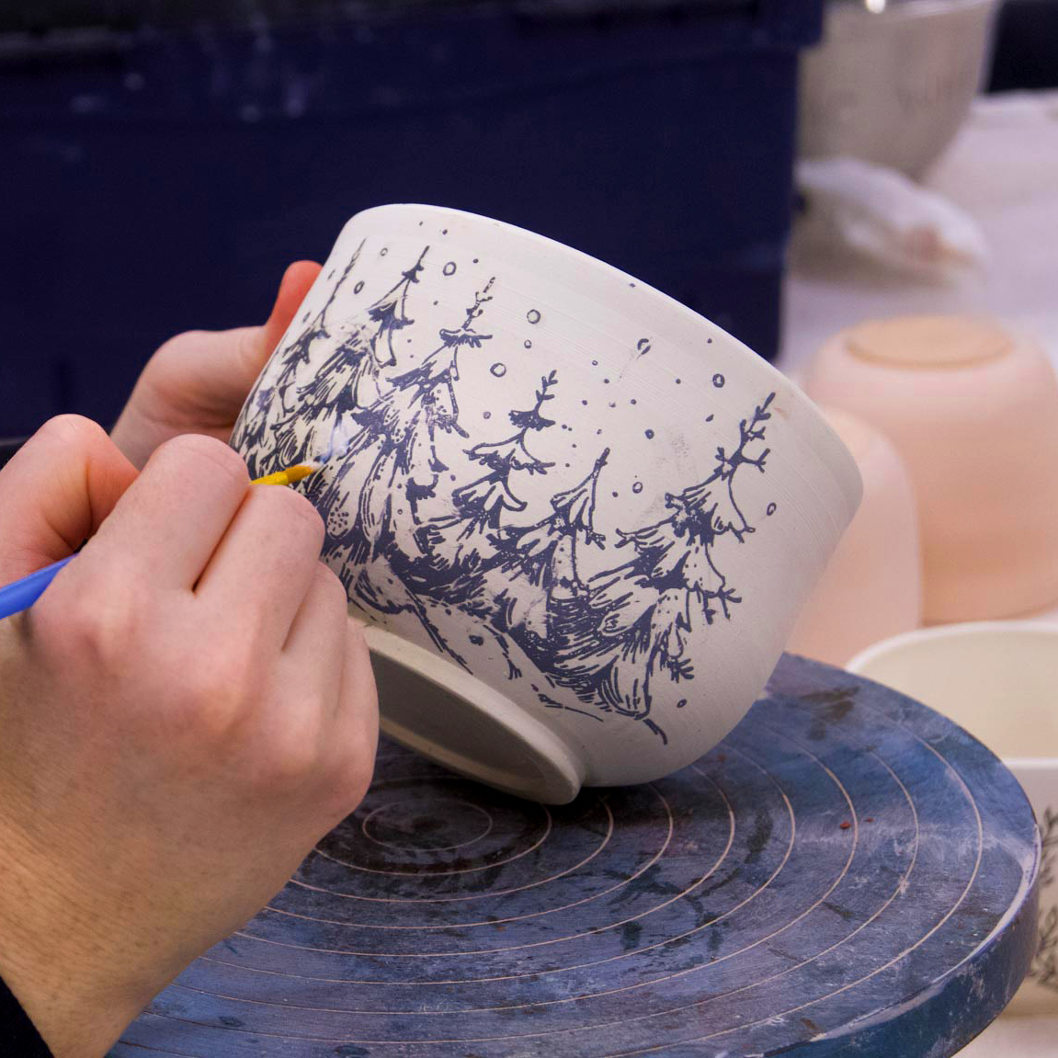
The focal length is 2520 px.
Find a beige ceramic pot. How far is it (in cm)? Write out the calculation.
Position in the image: (969, 456)
Edge pixels: (901, 317), (1044, 607)
Size in pixels = sqrt((1044 - 901)^2 + (607 - 317)^2) = 323 px
Real size: about 11.3 cm
Distance = focal length * real size / size in pixels = 2520 * 11.3 / 323 = 88.2 cm
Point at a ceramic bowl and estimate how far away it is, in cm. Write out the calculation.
Position in the image: (545, 499)
Edge pixels: (336, 251), (743, 714)
Size in pixels = sqrt((743 - 336)^2 + (714 - 251)^2) = 616 px
Real size: about 14.4 cm
Distance = focal length * real size / size in pixels = 2520 * 14.4 / 616 = 58.9 cm
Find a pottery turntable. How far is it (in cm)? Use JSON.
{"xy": [620, 900], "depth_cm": 59.7}
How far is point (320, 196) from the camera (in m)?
1.082
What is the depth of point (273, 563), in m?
0.554
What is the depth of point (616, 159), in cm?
109.1
